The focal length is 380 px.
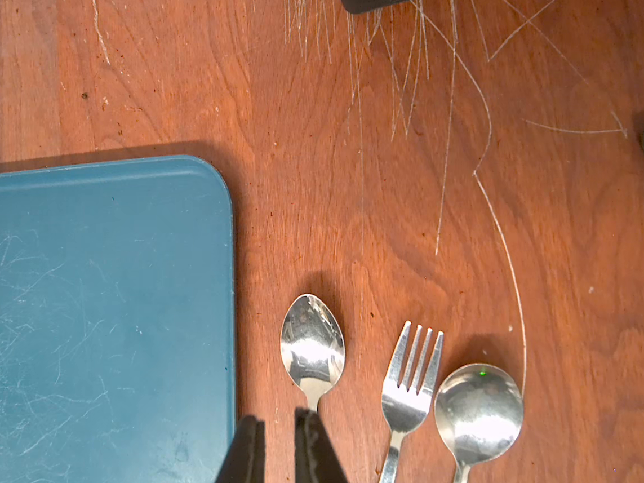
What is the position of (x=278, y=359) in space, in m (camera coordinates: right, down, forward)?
(-0.026, 0.062, 0.217)

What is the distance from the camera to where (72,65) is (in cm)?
25.6

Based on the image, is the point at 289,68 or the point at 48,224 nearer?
the point at 289,68

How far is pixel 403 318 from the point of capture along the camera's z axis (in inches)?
8.01

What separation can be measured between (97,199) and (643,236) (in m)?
0.30

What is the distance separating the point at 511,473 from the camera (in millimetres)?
192

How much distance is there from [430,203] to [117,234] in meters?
0.20

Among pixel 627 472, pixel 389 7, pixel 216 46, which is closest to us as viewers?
pixel 627 472

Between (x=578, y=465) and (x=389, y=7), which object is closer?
(x=578, y=465)

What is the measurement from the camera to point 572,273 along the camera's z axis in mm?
189

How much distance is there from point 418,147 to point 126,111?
7.55 inches

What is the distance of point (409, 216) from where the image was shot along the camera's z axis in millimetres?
204

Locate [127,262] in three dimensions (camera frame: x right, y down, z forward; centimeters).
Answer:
(-12.7, 1.2, 23.6)

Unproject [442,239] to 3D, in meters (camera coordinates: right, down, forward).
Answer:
(0.060, -0.002, 0.201)

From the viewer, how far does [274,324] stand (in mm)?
218

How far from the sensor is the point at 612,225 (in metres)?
0.19

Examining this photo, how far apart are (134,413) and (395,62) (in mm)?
248

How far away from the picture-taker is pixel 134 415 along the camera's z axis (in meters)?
0.23

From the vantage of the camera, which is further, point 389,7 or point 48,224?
point 48,224

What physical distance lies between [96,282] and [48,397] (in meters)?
0.08

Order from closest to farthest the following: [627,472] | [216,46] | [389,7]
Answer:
[627,472]
[389,7]
[216,46]

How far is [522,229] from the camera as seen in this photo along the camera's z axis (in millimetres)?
194

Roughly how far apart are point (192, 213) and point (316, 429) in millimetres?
169
